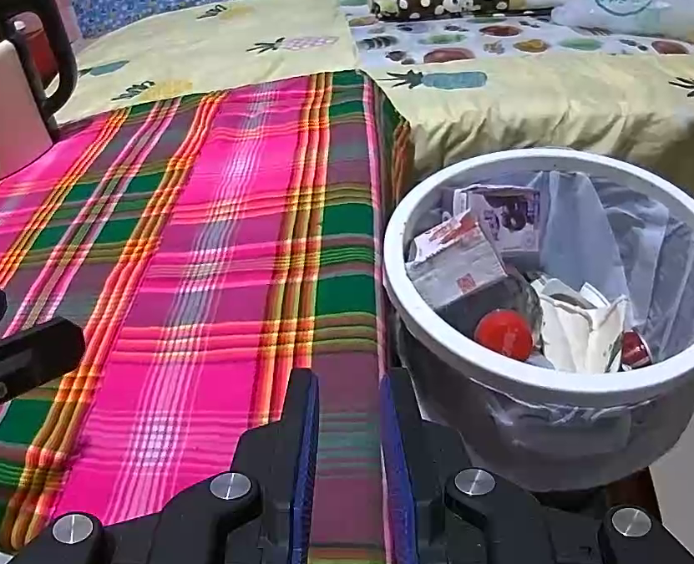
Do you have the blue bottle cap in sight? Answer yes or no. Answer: no
